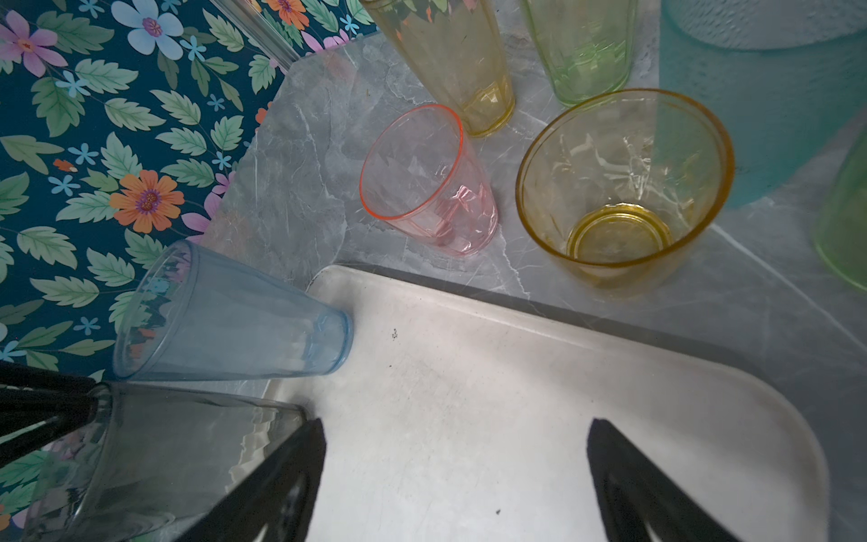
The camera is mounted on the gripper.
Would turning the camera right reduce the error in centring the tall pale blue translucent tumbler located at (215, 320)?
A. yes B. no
B. no

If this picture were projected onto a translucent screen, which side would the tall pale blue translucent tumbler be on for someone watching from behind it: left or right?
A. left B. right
B. right

